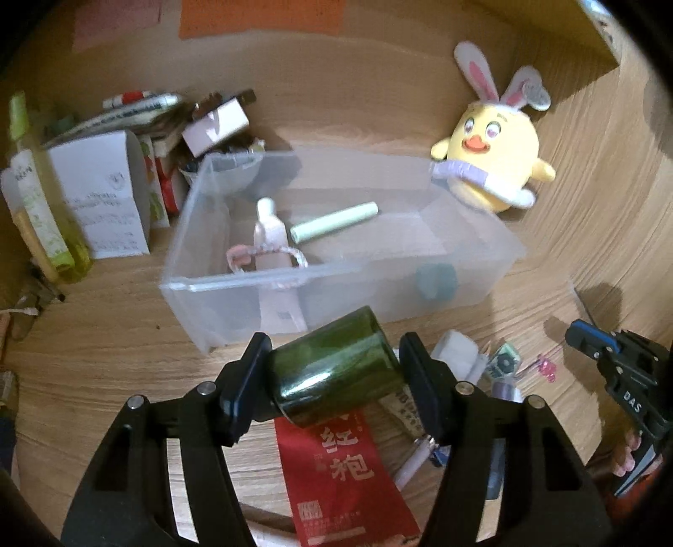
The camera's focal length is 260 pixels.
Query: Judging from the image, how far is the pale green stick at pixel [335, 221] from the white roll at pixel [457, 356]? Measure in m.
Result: Close to 0.174 m.
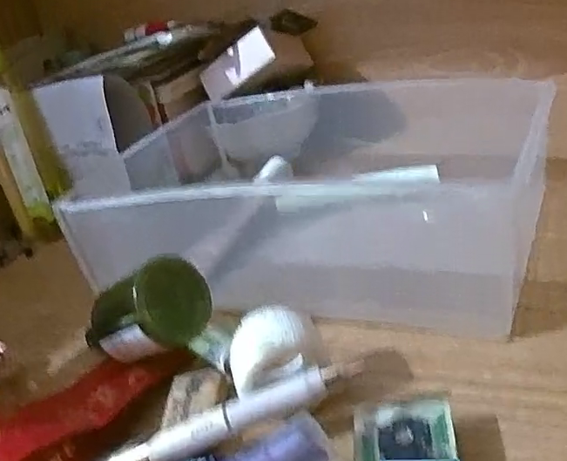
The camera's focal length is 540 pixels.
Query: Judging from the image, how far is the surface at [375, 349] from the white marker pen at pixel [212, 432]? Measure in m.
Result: Close to 0.084 m.
